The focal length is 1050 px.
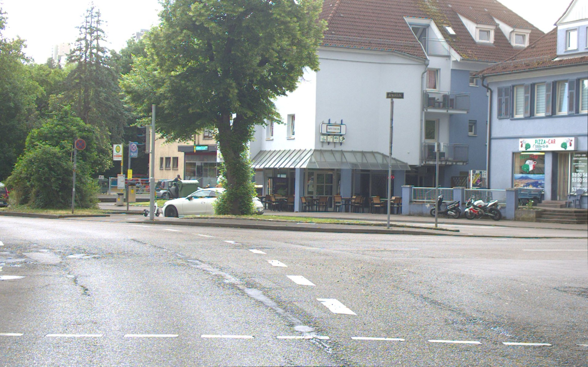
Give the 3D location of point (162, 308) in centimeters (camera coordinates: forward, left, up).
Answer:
(1180, 146, -144)

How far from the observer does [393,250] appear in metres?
23.6

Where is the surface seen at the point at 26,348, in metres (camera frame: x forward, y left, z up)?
(8.97, 2.27, -1.43)

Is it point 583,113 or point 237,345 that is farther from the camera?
point 583,113

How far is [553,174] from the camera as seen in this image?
50.2m

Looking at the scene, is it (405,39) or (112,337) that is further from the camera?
(405,39)

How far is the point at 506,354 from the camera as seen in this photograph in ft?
30.3

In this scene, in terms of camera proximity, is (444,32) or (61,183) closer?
(61,183)

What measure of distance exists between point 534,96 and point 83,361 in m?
45.4

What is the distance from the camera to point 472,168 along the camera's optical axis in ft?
198

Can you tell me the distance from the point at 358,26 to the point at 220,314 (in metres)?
47.9

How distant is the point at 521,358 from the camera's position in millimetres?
9086

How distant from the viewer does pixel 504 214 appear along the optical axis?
47.3 meters

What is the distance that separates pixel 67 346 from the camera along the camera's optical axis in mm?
9117

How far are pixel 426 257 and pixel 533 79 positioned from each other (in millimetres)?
32009

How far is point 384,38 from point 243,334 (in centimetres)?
4920

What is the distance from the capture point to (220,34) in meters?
36.2

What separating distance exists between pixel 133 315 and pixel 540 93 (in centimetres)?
4267

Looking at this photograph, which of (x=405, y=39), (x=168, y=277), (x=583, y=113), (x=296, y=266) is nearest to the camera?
(x=168, y=277)

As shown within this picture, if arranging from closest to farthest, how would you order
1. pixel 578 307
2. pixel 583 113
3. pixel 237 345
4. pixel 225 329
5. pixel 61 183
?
pixel 237 345 → pixel 225 329 → pixel 578 307 → pixel 61 183 → pixel 583 113

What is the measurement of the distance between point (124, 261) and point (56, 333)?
826cm

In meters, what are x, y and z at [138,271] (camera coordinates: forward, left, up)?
(16.46, 2.41, -1.43)

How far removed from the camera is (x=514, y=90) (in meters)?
52.9
